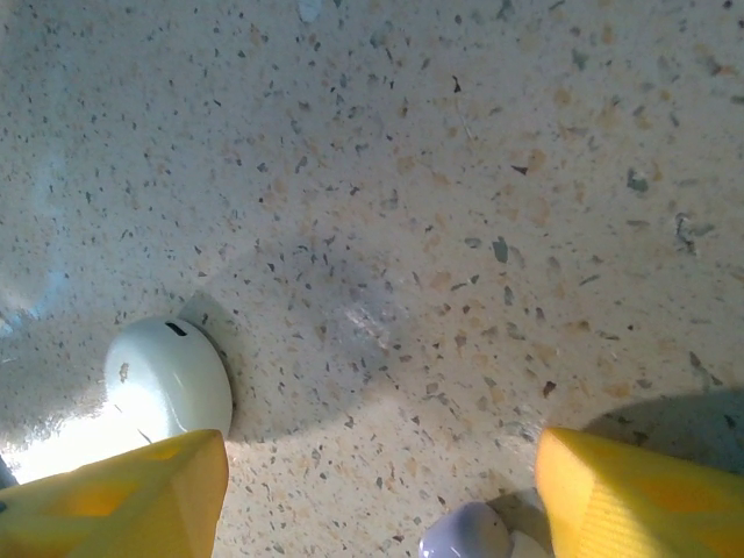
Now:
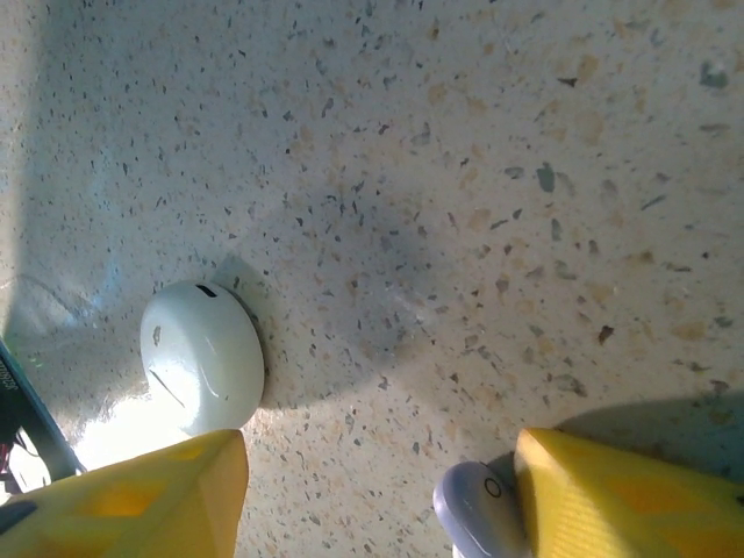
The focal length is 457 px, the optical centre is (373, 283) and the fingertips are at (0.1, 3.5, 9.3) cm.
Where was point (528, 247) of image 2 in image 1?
[484, 308]
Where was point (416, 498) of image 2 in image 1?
[378, 529]
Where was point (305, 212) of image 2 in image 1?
[276, 258]
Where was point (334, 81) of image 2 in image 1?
[308, 141]
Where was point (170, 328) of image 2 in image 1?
[138, 365]
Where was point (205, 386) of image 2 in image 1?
[173, 421]
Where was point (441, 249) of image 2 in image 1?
[405, 304]
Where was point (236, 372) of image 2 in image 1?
[205, 408]
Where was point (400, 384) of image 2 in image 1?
[365, 423]
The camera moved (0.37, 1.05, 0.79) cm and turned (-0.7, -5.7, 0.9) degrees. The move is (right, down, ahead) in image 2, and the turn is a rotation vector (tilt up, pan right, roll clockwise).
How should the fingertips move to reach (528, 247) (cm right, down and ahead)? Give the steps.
Match in image 1: (484, 308)
Lens distortion: small
With the camera's turn undone = (484, 308) rotated by (0.7, 5.7, -0.9) degrees = (534, 301)
Parallax in y = 301 - 247 = 54 px
Pixels from centre = 301 - 283 = 18 px
Depth = (focal length × move down - pixels from centre × move ahead) / parallax = (457 × 1.05 - 18 × 0.79) / 54 = (479.85 - 14.22) / 54 = 465.63 / 54 = 8.6 cm
Right of the camera = (x - centre x) × depth / focal length = (528 - 373) × 8.6 / 457 = 2.9 cm
Down from the camera = (y - centre y) × depth / focal length = (247 - 283) × 8.6 / 457 = -0.7 cm
From the fingertips = (right, down, depth) - fingertips = (2.9, -0.7, 8.6) - (0.1, 3.5, 9.3) = (2.8, -4.2, -0.7) cm
Is that point where the fingertips would close? no
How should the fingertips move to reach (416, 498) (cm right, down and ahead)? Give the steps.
Match in image 1: (378, 529)
Lens distortion: small
With the camera's turn undone = (378, 529) rotated by (0.7, 5.7, -0.9) degrees = (427, 523)
Parallax in y = 523 - 498 = 25 px
Pixels from centre = 523 - 283 = 240 px
Depth = (focal length × move down - pixels from centre × move ahead) / parallax = (457 × 1.05 - 240 × 0.79) / 25 = (479.85 - 189.6) / 25 = 290.25 / 25 = 11.6 cm
Right of the camera = (x - centre x) × depth / focal length = (416 - 373) × 11.6 / 457 = 1.1 cm
Down from the camera = (y - centre y) × depth / focal length = (498 - 283) × 11.6 / 457 = 5.5 cm
From the fingertips = (right, down, depth) - fingertips = (1.1, 5.5, 11.6) - (0.1, 3.5, 9.3) = (1.0, 2.0, 2.3) cm
Is that point where the fingertips would close? no
